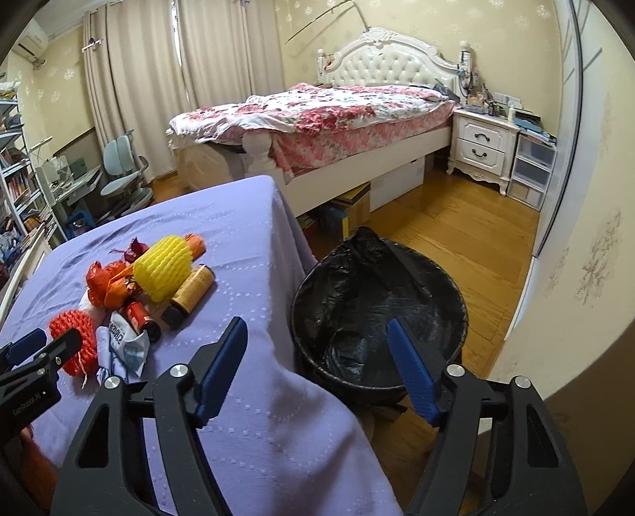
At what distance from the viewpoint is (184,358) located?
17.6 cm

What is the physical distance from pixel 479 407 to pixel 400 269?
1.297 ft

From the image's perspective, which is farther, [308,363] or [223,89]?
[223,89]

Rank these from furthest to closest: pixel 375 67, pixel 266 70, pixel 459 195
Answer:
pixel 266 70 → pixel 375 67 → pixel 459 195

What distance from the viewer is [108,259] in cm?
31.9

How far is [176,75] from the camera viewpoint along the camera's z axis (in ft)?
6.229

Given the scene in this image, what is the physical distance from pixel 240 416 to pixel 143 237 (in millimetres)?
357

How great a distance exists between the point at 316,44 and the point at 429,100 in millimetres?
2129

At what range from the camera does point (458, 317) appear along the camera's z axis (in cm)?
32.2

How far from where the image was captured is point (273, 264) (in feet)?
0.900

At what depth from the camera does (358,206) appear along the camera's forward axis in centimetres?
120.2

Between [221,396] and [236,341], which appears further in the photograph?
[236,341]

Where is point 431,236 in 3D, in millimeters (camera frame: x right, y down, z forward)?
(589, -112, 1194)

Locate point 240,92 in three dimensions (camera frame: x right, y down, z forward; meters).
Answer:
(-0.966, -2.076, 2.522)

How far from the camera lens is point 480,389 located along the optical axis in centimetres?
6.0

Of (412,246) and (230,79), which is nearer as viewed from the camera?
(412,246)

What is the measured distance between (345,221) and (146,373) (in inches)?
40.95

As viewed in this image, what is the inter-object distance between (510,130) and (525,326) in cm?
150.3

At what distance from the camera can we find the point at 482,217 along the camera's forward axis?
4.183ft

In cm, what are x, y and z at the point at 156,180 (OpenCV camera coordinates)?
(-192.9, -93.0, 242.6)

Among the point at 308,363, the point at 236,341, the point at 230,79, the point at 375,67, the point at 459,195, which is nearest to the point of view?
the point at 236,341

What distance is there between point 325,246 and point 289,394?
1.026 meters

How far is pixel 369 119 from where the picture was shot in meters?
0.955
